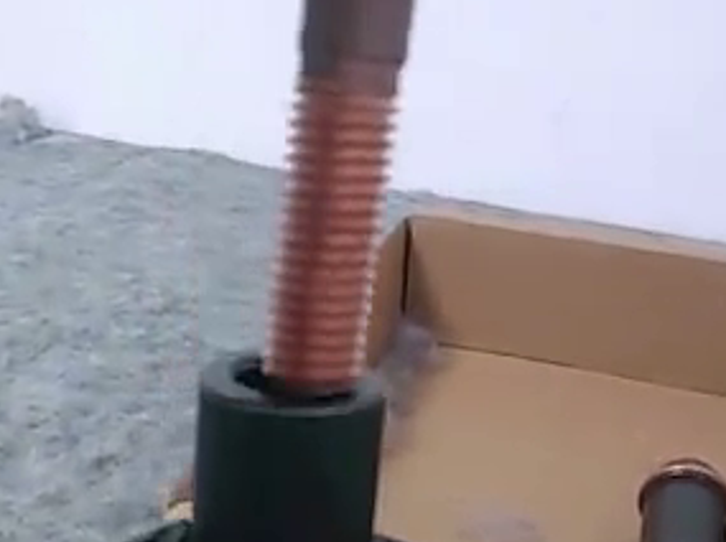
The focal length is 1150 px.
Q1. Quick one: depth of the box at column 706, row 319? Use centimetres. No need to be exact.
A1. 33 cm

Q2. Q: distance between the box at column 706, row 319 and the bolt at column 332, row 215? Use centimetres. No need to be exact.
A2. 24 cm

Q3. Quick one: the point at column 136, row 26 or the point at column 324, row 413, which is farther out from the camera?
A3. the point at column 136, row 26

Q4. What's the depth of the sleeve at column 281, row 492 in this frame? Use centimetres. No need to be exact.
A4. 11 cm

